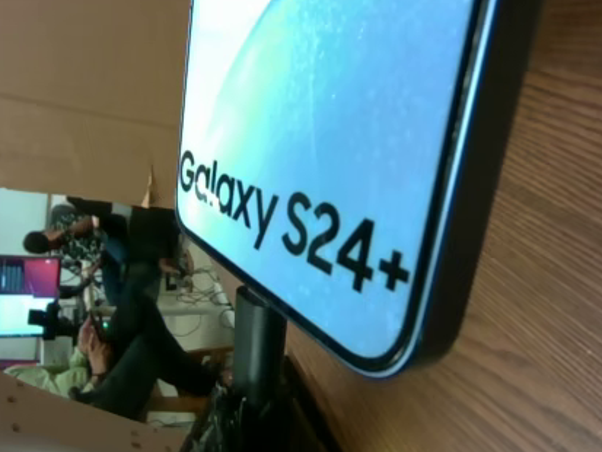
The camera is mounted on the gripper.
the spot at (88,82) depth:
70.7 centimeters
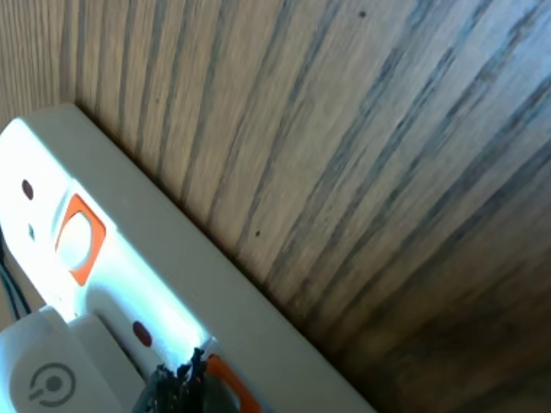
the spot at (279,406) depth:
9.1 centimeters
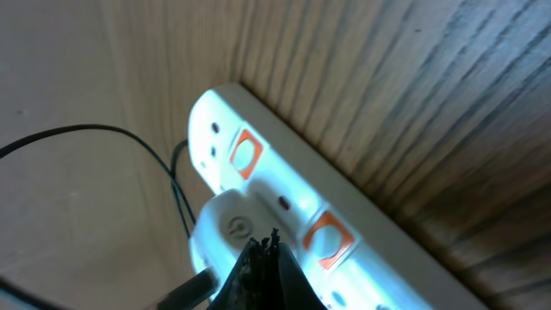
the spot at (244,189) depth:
14.1 centimeters
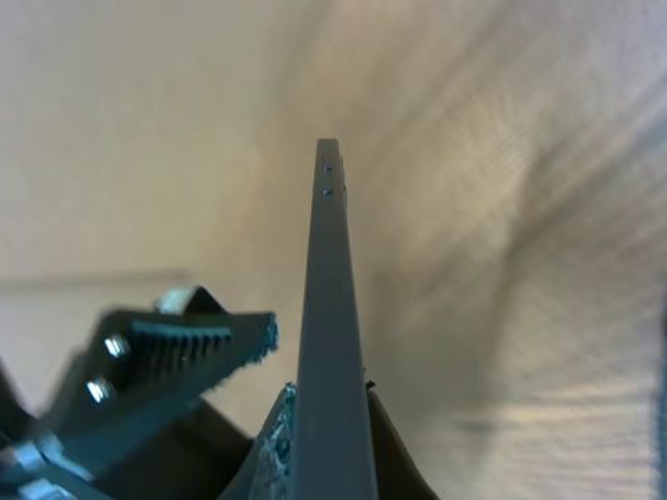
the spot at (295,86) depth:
48.2 centimeters
